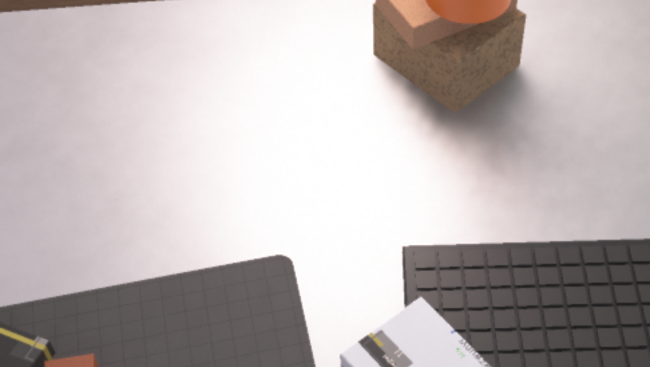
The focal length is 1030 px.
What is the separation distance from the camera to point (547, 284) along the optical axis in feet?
2.582

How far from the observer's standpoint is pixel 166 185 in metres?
0.891

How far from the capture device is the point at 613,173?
2.874ft

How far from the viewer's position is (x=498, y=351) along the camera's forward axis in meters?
0.753

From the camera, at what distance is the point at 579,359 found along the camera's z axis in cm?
74.3

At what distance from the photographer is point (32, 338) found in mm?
748

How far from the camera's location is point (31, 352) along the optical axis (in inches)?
29.14

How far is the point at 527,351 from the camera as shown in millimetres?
753
